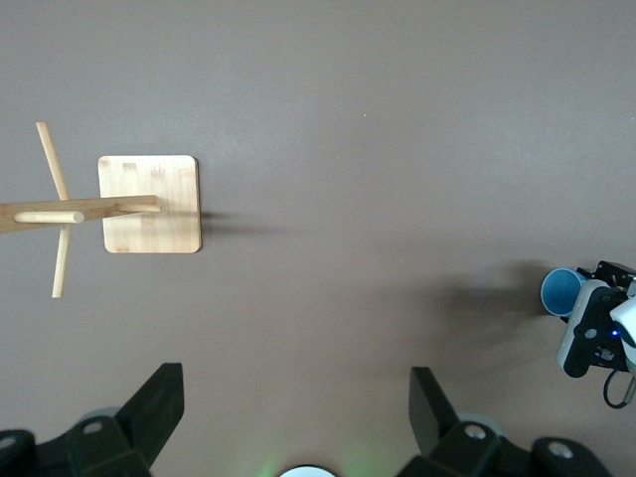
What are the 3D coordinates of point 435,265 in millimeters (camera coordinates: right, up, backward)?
(195, -39, -654)

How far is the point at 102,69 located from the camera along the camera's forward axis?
0.610 metres

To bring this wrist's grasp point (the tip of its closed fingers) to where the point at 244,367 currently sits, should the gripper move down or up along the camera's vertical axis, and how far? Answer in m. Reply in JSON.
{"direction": "down", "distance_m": 0.158}

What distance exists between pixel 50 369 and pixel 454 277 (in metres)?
0.734

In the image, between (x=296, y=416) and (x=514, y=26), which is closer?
(x=514, y=26)

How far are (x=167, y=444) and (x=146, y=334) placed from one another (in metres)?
0.216

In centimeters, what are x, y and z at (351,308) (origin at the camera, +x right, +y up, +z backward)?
(5.2, -11.3, -66.6)

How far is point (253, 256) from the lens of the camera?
0.653 meters

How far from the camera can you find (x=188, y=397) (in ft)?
2.267

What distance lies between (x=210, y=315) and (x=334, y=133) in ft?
1.226

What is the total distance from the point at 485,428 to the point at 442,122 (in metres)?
0.590

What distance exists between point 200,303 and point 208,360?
0.104 meters

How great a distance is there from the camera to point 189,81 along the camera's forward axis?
612 mm

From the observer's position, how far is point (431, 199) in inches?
25.13

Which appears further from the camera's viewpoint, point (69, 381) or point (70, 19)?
point (69, 381)

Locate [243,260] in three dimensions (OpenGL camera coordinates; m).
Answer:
(-0.131, -0.031, -0.654)

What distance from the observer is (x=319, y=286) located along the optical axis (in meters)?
0.660

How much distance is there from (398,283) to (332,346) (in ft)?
0.525

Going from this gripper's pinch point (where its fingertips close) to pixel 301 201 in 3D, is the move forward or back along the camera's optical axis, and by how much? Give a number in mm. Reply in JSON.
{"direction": "forward", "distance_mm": 475}

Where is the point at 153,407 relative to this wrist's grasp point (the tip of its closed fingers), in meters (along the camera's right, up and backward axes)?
(-0.044, 0.008, 0.040)

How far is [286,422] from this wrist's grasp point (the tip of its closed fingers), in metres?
0.598

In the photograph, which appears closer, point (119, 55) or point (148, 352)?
point (119, 55)

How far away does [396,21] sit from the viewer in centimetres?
59.8

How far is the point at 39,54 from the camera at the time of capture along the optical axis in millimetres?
607

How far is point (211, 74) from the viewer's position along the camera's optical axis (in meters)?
0.610
